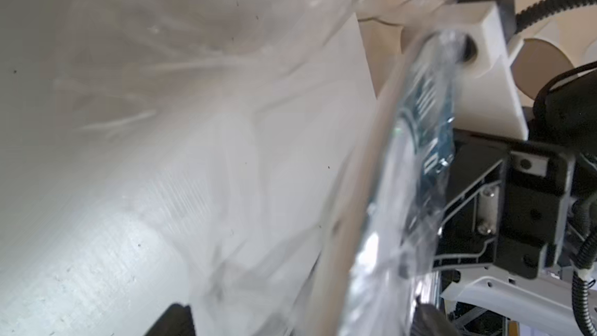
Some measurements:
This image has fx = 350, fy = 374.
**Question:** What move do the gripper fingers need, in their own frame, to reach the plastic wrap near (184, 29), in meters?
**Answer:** left: 0.099 m, then up: 0.022 m, then forward: 0.229 m

